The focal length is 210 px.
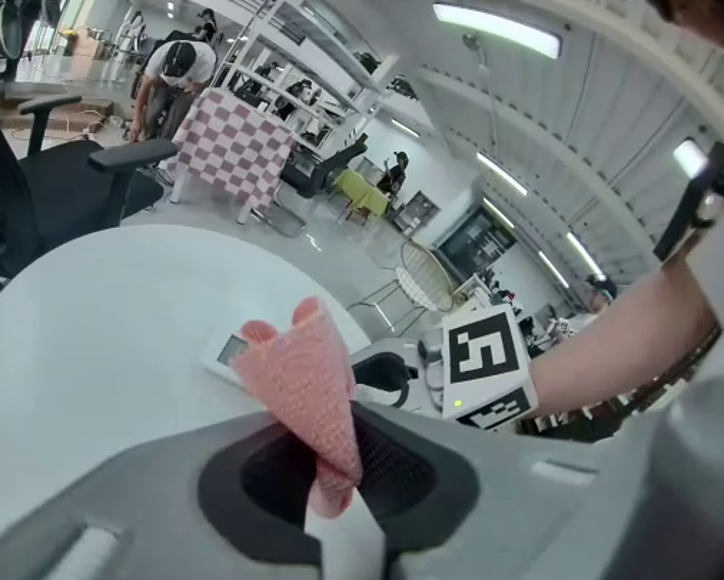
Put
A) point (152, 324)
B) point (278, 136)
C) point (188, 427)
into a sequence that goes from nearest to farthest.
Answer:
point (188, 427)
point (152, 324)
point (278, 136)

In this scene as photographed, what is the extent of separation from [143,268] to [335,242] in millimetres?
2444

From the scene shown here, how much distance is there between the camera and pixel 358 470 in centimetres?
8.3

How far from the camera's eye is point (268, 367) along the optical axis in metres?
0.07

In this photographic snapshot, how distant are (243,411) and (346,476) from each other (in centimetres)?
13.0

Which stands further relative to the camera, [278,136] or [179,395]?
[278,136]

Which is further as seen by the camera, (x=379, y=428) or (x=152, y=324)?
(x=152, y=324)

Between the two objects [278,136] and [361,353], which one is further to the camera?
[278,136]

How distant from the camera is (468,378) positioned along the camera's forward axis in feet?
0.46

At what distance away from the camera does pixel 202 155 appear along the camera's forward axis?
0.96 m

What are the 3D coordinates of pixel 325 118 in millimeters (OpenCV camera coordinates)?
(-433, -2360, 2507)

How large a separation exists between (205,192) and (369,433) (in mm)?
1999

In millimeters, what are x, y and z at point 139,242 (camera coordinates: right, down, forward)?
(-259, -60, 175)

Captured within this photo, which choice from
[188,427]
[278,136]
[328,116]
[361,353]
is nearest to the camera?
[188,427]

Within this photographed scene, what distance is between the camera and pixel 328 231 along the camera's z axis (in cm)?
264.5

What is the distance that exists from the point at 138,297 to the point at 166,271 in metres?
0.05

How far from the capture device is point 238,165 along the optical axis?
1122mm

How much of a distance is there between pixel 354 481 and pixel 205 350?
0.18 metres

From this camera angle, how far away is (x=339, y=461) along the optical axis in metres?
0.08

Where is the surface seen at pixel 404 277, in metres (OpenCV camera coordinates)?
(0.292, -0.090, 1.499)

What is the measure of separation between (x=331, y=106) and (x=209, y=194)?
89.81 inches

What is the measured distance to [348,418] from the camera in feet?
0.27

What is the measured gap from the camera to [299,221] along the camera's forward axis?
7.296ft
